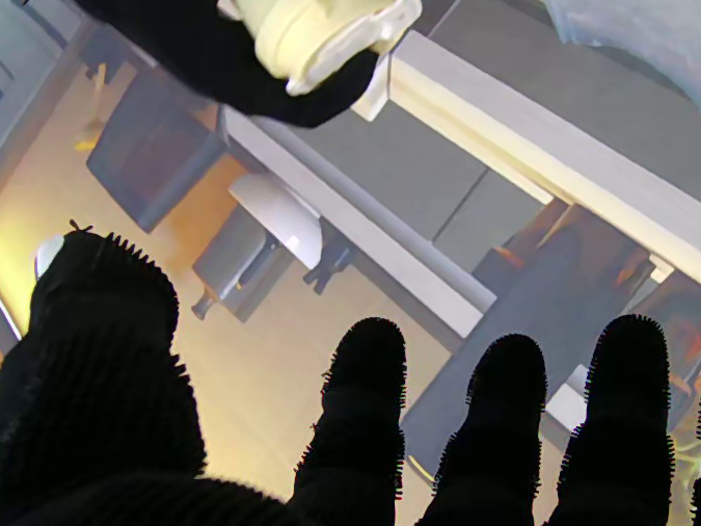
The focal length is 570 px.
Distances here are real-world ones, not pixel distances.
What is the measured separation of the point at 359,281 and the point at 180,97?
1.160ft

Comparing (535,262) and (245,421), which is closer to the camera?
(535,262)

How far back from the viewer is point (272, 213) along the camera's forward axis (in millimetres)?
610

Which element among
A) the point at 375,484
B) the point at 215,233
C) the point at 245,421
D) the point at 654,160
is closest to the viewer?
the point at 375,484

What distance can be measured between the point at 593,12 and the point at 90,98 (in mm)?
652

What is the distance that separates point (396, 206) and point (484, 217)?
0.294ft

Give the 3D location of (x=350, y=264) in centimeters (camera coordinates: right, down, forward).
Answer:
(0.3, 0.1, 54.7)

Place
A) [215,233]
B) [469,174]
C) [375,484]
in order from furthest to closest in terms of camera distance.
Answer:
[215,233] → [469,174] → [375,484]

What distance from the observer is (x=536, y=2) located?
50.6 cm

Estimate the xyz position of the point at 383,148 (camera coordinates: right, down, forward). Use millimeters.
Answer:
(34, -112, 557)

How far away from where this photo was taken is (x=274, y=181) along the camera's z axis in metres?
0.619

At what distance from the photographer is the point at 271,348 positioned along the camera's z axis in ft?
1.871

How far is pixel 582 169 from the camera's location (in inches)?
17.70

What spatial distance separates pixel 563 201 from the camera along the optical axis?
451mm

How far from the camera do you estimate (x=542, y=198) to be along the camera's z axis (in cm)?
46.1

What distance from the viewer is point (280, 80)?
0.339 metres

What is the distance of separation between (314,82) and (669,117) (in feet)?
0.967

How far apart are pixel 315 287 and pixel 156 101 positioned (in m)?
0.350

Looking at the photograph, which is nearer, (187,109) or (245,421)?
(245,421)

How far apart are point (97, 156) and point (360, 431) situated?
2.449 ft

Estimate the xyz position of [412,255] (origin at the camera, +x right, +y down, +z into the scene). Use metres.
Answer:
(0.058, -0.007, 0.513)

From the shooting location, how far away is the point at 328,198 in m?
0.578
